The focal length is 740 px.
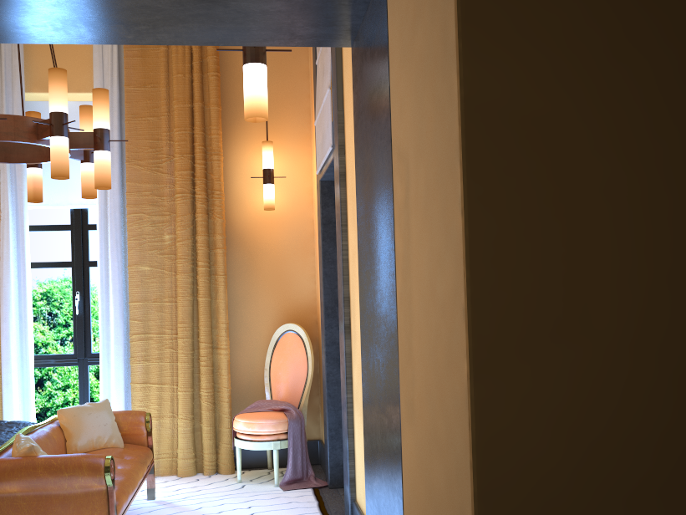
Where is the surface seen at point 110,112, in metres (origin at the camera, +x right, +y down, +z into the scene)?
(-1.79, -1.11, 5.73)

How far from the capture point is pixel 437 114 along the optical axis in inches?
53.7

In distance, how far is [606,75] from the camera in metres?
1.26

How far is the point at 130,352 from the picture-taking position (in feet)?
18.6

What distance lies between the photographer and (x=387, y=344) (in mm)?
1881

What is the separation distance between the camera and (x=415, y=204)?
155 cm

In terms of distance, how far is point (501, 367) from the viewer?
1.21 m

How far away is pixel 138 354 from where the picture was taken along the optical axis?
564 cm

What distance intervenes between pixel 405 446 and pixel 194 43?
54.3 inches

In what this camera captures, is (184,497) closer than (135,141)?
Yes

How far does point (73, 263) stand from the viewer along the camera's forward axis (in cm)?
600

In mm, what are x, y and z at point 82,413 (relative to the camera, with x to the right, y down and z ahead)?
(-1665, 995, 4680)

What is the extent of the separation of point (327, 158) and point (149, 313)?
199cm

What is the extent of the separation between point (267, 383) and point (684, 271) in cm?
476

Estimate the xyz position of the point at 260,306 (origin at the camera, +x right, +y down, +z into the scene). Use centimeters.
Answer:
(-66, 39, 593)

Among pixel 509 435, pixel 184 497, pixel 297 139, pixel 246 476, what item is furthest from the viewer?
pixel 297 139

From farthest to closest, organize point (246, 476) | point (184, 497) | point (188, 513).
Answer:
1. point (246, 476)
2. point (184, 497)
3. point (188, 513)

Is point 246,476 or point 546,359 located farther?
point 246,476

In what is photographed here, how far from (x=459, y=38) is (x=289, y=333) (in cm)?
467

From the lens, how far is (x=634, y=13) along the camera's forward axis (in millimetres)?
1277

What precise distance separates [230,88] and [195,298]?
5.62 feet

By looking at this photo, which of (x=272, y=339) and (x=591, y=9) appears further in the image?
(x=272, y=339)

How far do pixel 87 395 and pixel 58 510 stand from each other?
261 cm
